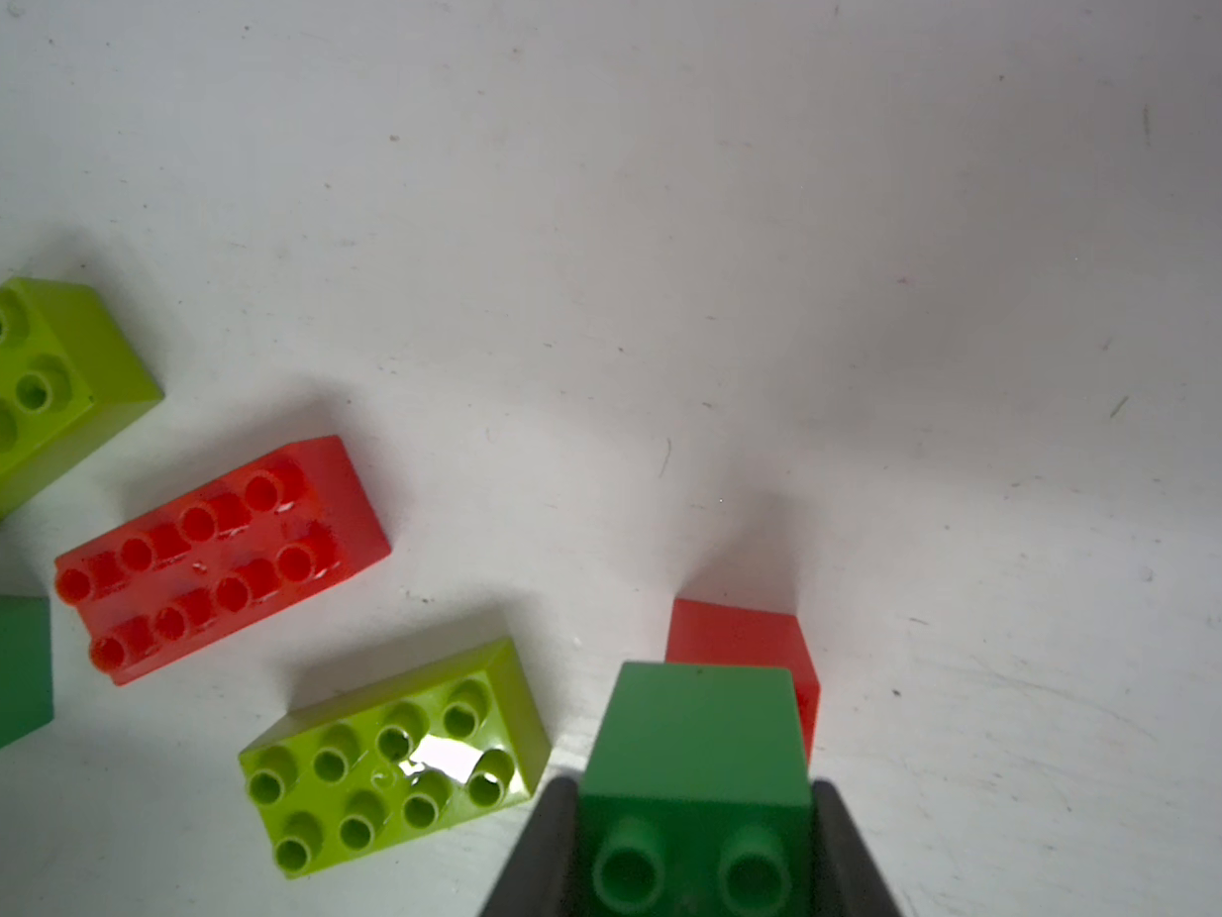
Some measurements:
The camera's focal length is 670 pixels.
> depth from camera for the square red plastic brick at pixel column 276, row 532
6 inches
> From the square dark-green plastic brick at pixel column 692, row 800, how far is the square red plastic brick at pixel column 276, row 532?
5 inches
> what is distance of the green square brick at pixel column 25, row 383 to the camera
6 inches
